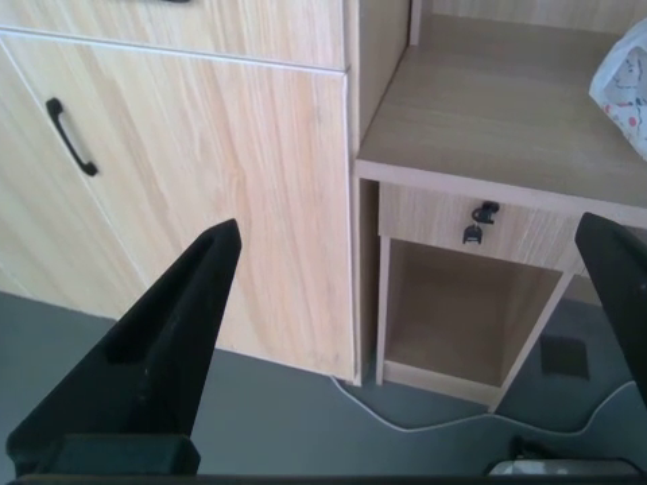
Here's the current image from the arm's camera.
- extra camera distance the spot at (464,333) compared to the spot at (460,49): 27.7 cm
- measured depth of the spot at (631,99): 56.3 cm
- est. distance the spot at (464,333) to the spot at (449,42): 62.0 cm
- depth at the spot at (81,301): 111.2 cm
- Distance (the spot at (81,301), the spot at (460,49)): 100.5 cm
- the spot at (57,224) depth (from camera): 87.2 cm
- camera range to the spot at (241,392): 107.5 cm
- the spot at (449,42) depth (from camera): 73.5 cm
